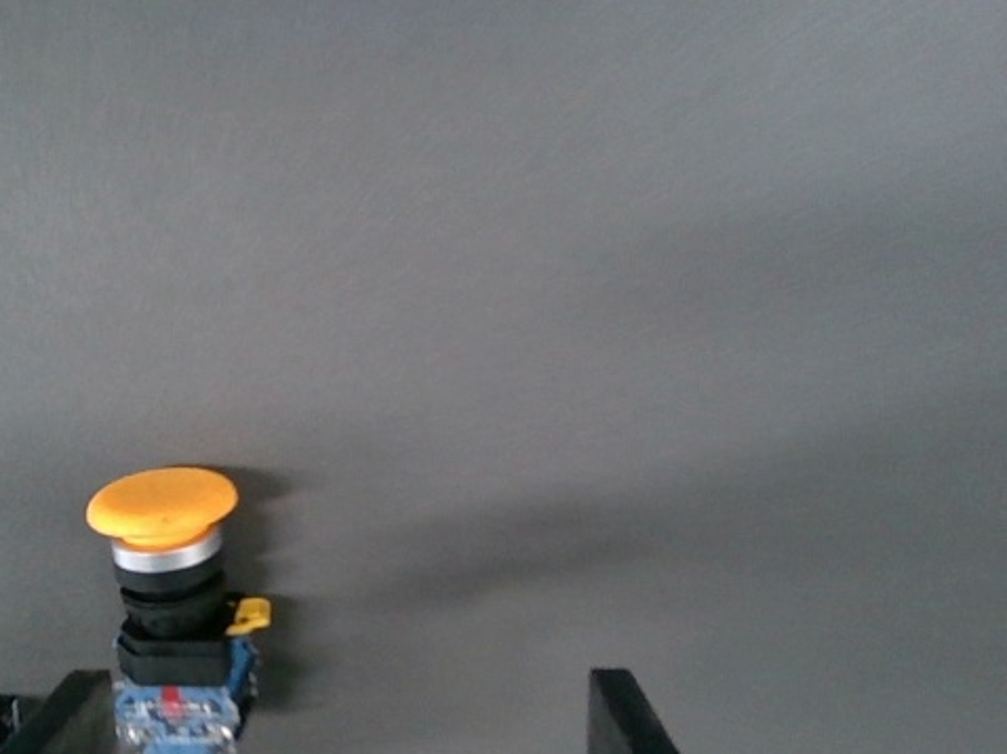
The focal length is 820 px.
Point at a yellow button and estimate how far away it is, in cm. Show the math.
Location: (165, 508)
Edge pixels: (87, 509), (230, 509)
Size in the image = 230 − 87 = 143 px
Physical size ≈ 3.7 cm
Distance = focal length × physical size / size in the image = 820 × 3.7 / 143 = 21.2 cm
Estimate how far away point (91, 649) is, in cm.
25.1
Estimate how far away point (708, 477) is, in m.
0.229
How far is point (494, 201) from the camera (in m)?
0.214
